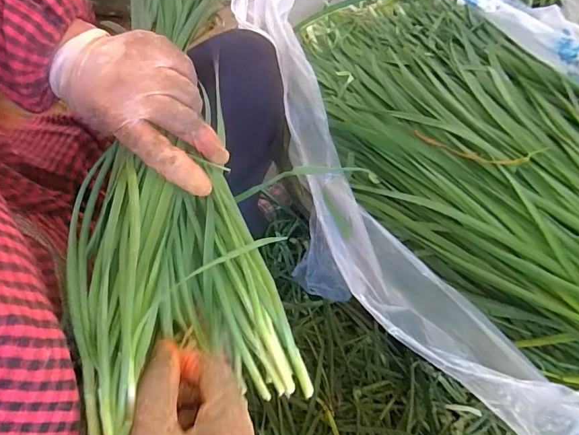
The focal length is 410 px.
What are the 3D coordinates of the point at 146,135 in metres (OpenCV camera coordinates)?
(-0.099, -0.057, 0.270)

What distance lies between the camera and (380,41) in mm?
567

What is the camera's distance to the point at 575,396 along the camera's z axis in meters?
0.336

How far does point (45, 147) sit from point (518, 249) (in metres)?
0.474

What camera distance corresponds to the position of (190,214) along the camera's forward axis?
0.294m

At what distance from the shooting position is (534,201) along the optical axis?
41.7 centimetres

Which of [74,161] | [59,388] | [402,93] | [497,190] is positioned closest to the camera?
[59,388]

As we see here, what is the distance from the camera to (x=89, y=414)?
9.56 inches

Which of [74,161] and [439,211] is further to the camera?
[439,211]

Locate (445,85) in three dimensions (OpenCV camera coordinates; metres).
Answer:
(0.185, -0.160, 0.505)

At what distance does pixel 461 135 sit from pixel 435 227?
103 mm

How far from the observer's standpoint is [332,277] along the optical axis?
1.742 feet

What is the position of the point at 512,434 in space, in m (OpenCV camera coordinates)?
(0.385, 0.377, 0.802)

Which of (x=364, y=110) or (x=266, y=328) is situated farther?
(x=364, y=110)

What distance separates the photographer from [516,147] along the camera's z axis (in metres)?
0.446

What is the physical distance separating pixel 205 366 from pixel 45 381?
9.0cm

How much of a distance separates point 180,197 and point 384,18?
0.453 m

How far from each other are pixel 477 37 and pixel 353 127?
0.715ft

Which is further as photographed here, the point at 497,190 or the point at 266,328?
the point at 497,190

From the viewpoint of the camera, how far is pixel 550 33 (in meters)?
0.472

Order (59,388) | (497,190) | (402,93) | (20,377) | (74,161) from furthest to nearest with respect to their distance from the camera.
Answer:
(402,93) → (497,190) → (74,161) → (59,388) → (20,377)

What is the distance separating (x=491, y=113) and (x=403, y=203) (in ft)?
0.458

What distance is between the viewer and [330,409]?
659 millimetres
